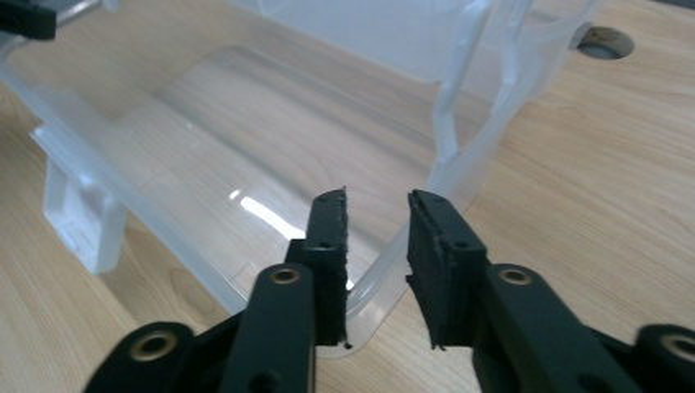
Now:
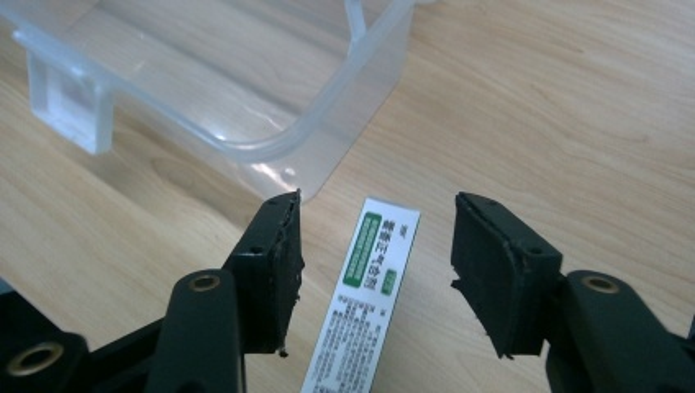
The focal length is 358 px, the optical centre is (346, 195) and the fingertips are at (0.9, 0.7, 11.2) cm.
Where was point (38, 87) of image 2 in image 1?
[57, 186]
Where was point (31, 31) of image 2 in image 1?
[56, 129]
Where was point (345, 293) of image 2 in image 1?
out of view
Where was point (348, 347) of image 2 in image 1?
out of view
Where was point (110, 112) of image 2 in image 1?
[120, 225]
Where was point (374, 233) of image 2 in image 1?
out of view
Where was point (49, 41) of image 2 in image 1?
[69, 142]
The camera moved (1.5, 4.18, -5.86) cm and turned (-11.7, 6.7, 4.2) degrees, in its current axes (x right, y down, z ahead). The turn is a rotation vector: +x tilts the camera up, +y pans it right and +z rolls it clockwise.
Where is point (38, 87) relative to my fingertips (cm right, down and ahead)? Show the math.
In image 1: (57, 186)
Lens distortion: small
With the camera's turn undone = (57, 186) rotated by (11.7, -6.7, -4.2) degrees = (-30, 132)
Disparity in x = -30 - 38 = -68 px
Pixels from centre = -30 - 346 = -376 px
Depth = (focal length * move right - pixels from centre * move ahead) / disparity = (358 * 1.5 - (-376) * (-5.86)) / (-68) = (537 - 2203.36) / (-68) = -1666.36 / (-68) = 24.5 cm
Right of the camera ≈ -21.4 cm
Down from the camera ≈ -7.5 cm
Offset = (right, down, depth) - fingertips = (-21.4, -7.5, 24.5) - (0.9, 0.7, 11.2) = (-22.3, -8.2, 13.3) cm
Between the fingers? no
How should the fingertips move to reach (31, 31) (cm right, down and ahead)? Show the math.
In image 1: (56, 129)
Lens distortion: small
With the camera's turn undone = (56, 129) rotated by (11.7, -6.7, -4.2) degrees = (-50, 64)
Disparity in x = -50 - 31 = -81 px
Pixels from centre = -50 - 346 = -396 px
Depth = (focal length * move right - pixels from centre * move ahead) / disparity = (358 * 1.5 - (-396) * (-5.86)) / (-81) = (537 - 2320.56) / (-81) = -1783.56 / (-81) = 22.0 cm
Right of the camera ≈ -19.5 cm
Down from the camera ≈ -10.2 cm
Offset = (right, down, depth) - fingertips = (-19.5, -10.2, 22.0) - (0.9, 0.7, 11.2) = (-20.4, -10.9, 10.8) cm
Between the fingers? no
